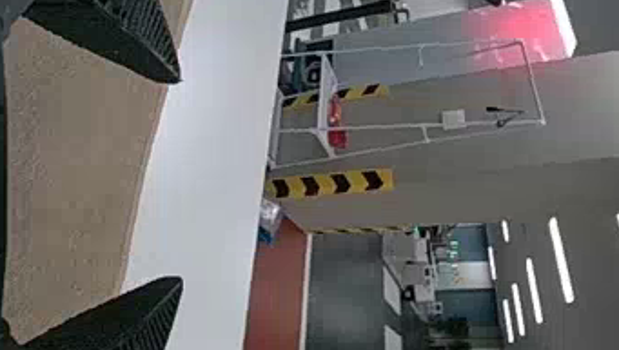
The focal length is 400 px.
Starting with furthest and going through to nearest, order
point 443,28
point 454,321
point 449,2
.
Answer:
point 454,321 → point 449,2 → point 443,28

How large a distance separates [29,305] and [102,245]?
0.062 m

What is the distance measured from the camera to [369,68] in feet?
8.421

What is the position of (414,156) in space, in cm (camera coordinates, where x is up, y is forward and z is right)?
(10.2, 219.8, 60.0)

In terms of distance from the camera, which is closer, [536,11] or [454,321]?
[536,11]

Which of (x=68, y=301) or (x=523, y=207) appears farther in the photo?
(x=523, y=207)

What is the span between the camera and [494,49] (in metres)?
2.315

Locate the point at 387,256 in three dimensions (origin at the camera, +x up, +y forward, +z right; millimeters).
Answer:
(-1424, 6776, 1371)

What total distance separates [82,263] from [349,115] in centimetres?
227.4

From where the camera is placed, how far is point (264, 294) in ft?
8.115

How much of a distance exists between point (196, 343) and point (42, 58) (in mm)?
294

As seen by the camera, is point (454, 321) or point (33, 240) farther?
point (454, 321)

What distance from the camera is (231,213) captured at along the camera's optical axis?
507 mm

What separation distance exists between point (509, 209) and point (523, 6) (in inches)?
52.24

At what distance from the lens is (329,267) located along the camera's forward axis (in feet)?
12.375

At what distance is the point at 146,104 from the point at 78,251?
141 millimetres

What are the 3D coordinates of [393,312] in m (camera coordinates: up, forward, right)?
(-2.501, 7.018, 1.523)

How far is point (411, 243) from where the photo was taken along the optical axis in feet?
23.850

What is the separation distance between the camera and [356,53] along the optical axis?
260.5 centimetres

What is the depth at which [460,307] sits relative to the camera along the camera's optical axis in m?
13.404

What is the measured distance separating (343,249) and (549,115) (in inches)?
106.43

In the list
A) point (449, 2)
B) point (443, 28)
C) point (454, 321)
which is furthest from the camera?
point (454, 321)

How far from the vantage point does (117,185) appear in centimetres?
33.1
